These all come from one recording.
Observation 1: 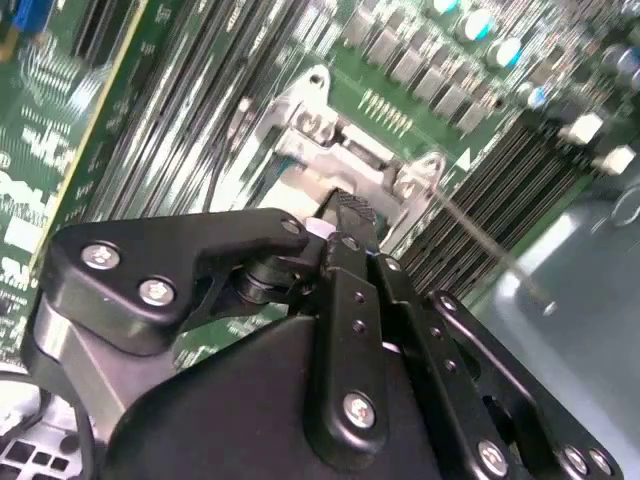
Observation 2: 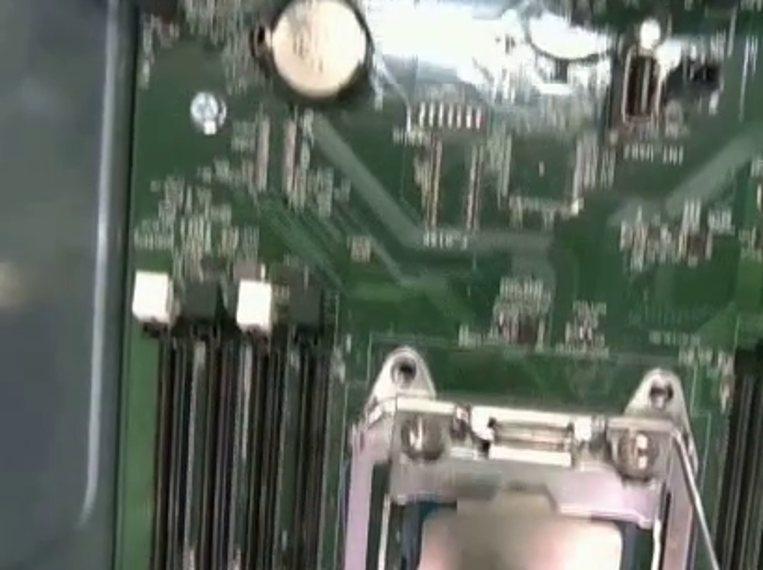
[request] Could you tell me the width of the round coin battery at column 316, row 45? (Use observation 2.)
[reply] 0.9 in.
